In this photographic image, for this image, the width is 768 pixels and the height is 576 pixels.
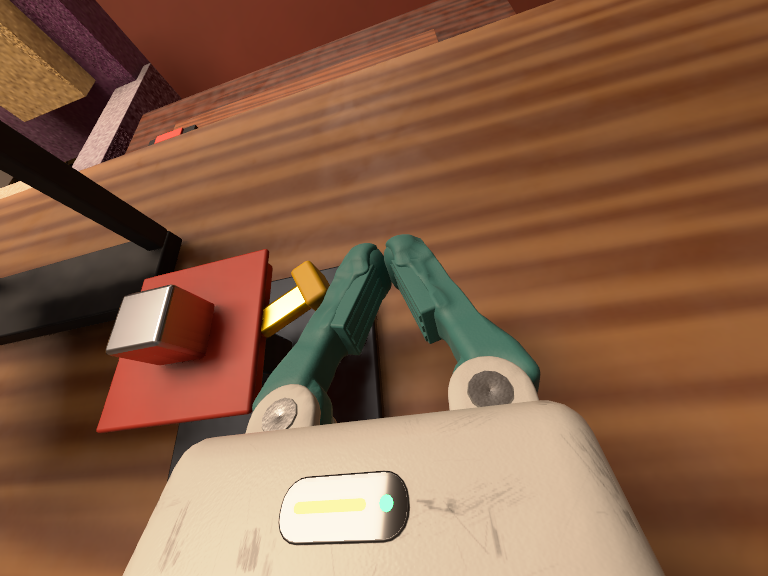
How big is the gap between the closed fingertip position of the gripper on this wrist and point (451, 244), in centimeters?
8.3

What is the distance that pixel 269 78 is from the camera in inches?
38.94

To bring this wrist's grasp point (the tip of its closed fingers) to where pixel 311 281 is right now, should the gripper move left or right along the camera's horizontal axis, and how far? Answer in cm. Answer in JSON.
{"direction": "left", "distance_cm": 3.1}

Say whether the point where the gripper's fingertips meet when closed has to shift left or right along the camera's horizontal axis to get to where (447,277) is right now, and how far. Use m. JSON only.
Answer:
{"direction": "right", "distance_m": 0.019}

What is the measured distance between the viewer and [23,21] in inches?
42.61

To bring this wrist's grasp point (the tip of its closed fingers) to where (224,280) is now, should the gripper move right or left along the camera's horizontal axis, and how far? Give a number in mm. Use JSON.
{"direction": "left", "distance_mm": 73}

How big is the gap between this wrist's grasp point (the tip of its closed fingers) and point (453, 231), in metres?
0.089

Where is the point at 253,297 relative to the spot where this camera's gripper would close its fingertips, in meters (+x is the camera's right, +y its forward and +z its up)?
(-0.056, 0.000, -0.016)

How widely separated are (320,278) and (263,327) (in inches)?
1.22

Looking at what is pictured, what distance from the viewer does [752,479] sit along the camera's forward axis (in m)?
0.113

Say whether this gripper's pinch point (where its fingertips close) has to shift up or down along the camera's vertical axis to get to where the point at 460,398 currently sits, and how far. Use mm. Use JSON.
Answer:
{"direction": "down", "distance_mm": 36}

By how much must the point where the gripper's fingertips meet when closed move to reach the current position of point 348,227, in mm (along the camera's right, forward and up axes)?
(-28, 98, 34)

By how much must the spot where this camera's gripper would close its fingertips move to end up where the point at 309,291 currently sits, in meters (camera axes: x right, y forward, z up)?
(-0.031, -0.007, -0.013)

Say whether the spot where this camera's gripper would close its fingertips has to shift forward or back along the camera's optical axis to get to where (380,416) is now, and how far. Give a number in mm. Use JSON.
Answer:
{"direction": "forward", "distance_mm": 29}

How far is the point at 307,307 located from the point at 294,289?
0.010 metres

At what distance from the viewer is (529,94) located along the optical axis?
0.754ft

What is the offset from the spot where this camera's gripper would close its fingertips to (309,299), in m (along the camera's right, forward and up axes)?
(-0.031, -0.009, -0.016)

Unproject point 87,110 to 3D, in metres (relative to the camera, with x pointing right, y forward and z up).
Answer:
(-1.421, 1.403, 0.851)

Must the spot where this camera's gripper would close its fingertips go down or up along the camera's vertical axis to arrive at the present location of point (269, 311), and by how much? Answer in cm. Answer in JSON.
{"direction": "down", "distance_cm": 2.2}
